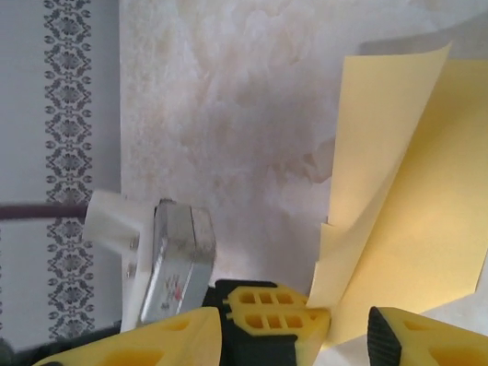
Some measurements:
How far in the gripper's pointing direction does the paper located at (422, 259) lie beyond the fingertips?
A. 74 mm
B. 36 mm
A. 74 mm
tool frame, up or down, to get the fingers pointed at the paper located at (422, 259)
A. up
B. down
B. down
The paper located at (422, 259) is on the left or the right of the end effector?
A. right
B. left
A. right
